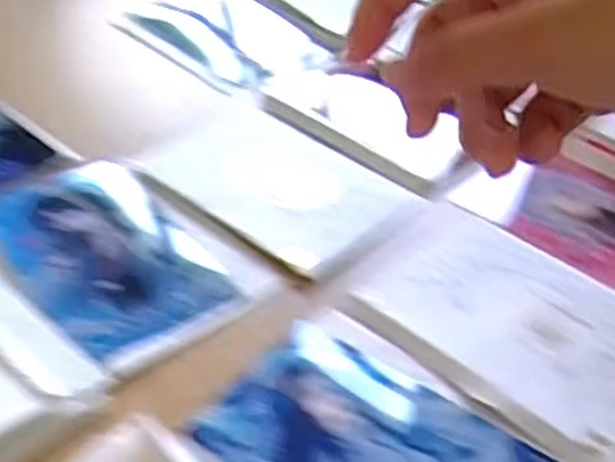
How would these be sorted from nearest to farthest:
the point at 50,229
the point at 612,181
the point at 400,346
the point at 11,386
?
the point at 11,386
the point at 400,346
the point at 50,229
the point at 612,181

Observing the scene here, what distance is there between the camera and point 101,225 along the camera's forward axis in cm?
54.0

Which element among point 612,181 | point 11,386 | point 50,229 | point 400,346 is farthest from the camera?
point 612,181

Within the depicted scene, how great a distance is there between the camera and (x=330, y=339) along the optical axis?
47.6 centimetres

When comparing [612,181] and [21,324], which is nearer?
[21,324]

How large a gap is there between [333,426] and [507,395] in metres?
0.10

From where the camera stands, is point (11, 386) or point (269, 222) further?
point (269, 222)

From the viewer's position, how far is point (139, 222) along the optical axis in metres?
0.54

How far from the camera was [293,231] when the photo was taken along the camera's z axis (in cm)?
54.5

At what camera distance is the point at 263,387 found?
44.6 cm

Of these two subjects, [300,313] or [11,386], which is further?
[300,313]

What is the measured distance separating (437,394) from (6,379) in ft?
0.75

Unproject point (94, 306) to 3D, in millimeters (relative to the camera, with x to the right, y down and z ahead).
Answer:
(-126, 45, 485)

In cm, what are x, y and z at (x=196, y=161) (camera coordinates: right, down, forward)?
(-8.2, -5.2, 60.5)

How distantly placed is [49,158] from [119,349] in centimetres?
20.4

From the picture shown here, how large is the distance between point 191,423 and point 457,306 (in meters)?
0.18

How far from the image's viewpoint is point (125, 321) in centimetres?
48.0

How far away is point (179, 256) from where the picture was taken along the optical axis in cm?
52.4

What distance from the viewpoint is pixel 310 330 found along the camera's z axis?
48.4 cm

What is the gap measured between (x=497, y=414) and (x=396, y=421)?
0.180ft

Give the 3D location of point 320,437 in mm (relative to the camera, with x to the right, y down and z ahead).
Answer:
(6, 105, 421)

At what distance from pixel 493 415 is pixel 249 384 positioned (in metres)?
0.13

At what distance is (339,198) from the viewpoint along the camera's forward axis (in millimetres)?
581
